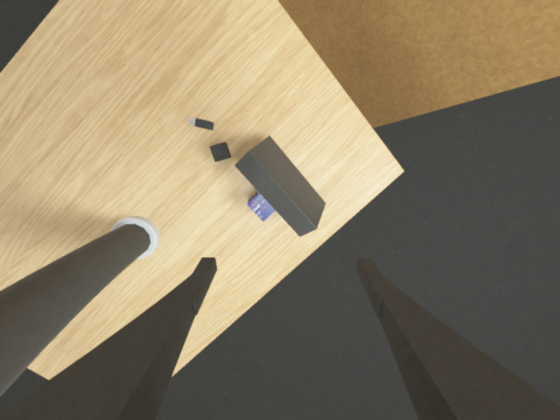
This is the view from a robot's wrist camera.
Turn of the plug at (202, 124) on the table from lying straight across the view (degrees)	12
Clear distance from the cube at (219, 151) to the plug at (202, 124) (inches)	1
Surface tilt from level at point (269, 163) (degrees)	56
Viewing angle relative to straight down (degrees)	14
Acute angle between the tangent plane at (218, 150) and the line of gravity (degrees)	90
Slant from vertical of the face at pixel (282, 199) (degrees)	56
